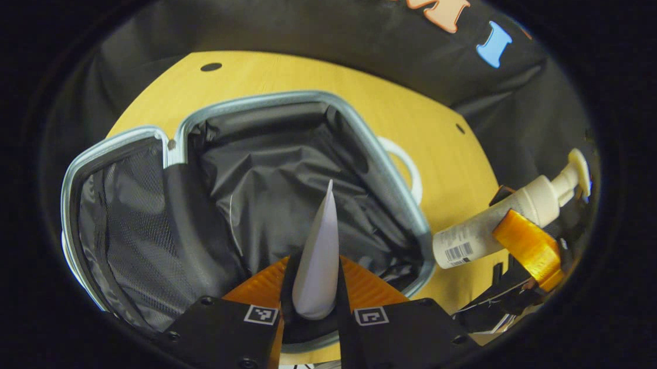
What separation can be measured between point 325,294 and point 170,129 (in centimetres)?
32.7

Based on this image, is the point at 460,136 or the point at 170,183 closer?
the point at 170,183

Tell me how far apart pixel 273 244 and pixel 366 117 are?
334 mm

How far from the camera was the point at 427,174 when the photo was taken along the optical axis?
35.7 cm

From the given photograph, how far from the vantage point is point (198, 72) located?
282 millimetres

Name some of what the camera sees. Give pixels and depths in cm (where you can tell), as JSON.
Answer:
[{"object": "open suitcase", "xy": [271, 202], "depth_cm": 21.2}, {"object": "yellow table", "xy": [295, 77], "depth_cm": 36.7}, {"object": "white pump bottle", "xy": [478, 232]}]

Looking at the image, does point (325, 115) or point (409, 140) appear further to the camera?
point (409, 140)

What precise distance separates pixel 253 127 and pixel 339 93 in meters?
0.27

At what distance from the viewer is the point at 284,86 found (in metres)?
0.34

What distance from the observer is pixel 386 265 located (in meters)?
0.21

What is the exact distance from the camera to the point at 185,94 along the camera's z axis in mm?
246

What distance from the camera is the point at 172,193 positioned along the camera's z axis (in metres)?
0.12

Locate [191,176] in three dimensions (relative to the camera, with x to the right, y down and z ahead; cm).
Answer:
(-13.3, -0.9, 14.8)

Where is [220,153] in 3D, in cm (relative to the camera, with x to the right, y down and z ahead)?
(-13.6, -4.5, 20.8)

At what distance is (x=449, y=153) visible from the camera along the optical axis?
1.431ft

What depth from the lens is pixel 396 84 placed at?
0.52 metres
